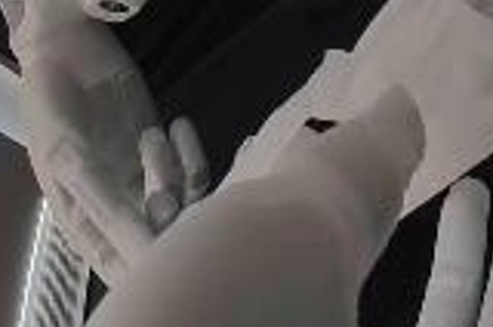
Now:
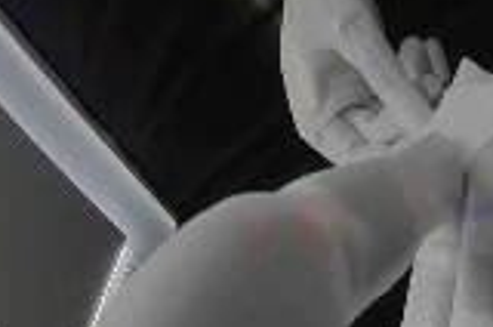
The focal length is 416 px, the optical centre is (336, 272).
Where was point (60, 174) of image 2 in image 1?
out of view
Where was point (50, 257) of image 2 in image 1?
out of view
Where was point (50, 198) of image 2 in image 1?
out of view
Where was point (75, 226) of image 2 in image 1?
out of view
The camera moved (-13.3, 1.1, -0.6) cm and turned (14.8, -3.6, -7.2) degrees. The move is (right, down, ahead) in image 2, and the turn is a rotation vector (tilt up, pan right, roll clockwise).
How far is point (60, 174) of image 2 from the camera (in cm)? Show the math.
In image 1: out of view, so can't triangulate
Depth by eye ≈ 104.5 cm
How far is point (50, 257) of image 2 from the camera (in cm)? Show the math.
In image 1: out of view, so can't triangulate
Depth by eye ≈ 100.3 cm
